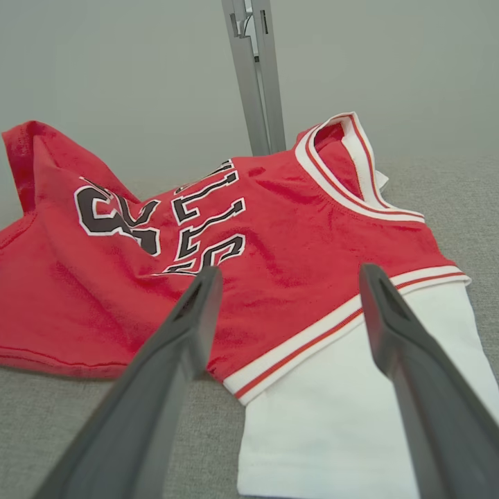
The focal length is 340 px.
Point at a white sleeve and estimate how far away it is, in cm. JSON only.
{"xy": [360, 416], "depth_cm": 17.1}
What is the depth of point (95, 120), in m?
0.728
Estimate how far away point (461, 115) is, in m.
0.624
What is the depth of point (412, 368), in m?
0.072
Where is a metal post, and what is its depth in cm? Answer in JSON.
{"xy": [253, 70], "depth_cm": 62.7}
